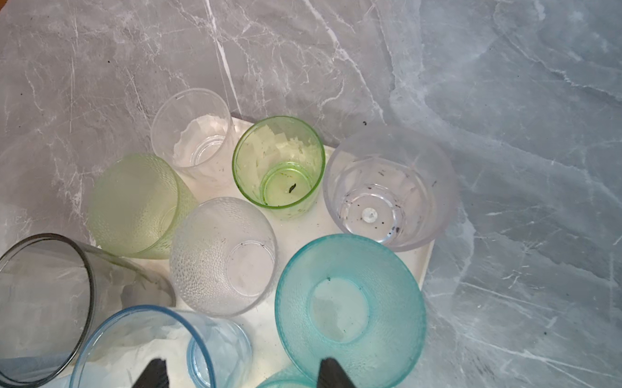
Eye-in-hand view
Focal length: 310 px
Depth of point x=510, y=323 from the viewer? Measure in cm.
28.7 cm

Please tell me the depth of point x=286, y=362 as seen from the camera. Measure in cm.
27.5 cm

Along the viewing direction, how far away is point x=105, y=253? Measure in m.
0.197 m

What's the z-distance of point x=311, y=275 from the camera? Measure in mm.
185 mm

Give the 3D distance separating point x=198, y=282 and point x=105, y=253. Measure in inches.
2.7 in

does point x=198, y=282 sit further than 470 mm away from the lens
no

